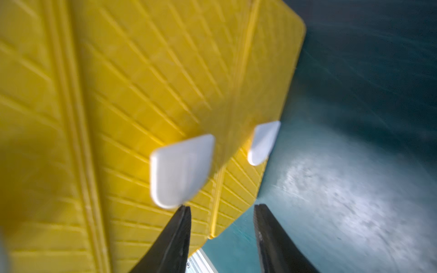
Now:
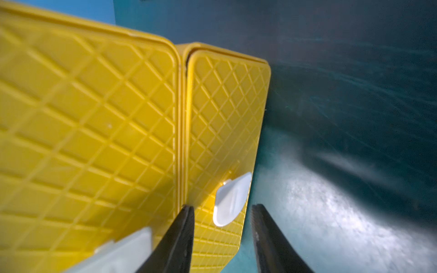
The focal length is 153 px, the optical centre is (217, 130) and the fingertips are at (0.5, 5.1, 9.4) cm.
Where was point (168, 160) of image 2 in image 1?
[226, 86]
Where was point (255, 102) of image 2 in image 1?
[289, 57]
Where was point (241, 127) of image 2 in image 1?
[276, 78]
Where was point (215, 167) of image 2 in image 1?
[254, 112]
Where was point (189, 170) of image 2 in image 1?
[237, 103]
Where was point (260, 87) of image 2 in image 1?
[294, 44]
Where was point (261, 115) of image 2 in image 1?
[291, 72]
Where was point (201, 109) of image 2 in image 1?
[254, 47]
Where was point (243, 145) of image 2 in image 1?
[275, 97]
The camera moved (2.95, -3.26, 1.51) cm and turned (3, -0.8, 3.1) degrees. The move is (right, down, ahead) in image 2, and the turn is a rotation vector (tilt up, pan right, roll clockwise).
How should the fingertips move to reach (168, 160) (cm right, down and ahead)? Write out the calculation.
Match in image 1: (226, 86)
Lens distortion: small, but non-square pixels can throw off triangulation
Depth ≈ 7.6 cm
Right of the camera = (x - centre x) · depth / focal length = (168 - 217) · 7.6 / 153 = -2.4 cm
Down from the camera = (y - centre y) · depth / focal length = (160 - 130) · 7.6 / 153 = 1.5 cm
From the fingertips = (right, down, depth) - fingertips = (-2.4, 1.5, 7.6) - (0.5, 5.1, 9.4) = (-2.9, -3.6, -1.8) cm
Between the fingers? no
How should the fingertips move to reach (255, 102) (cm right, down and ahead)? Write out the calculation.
Match in image 1: (289, 57)
Lens distortion: small, but non-square pixels can throw off triangulation
Depth ≈ 10.8 cm
Right of the camera = (x - centre x) · depth / focal length = (255 - 217) · 10.8 / 153 = 2.7 cm
Down from the camera = (y - centre y) · depth / focal length = (102 - 130) · 10.8 / 153 = -2.0 cm
From the fingertips = (right, down, depth) - fingertips = (2.7, -2.0, 10.8) - (0.5, 5.1, 9.4) = (2.2, -7.1, 1.4) cm
Between the fingers? no
